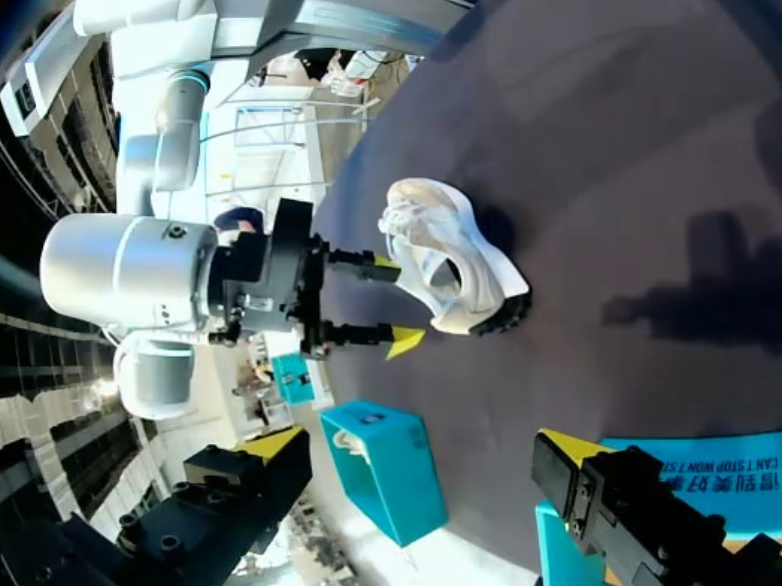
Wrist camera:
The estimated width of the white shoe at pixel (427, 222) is thirteen centimetres.
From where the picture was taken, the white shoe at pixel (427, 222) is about thirty-nine centimetres away.
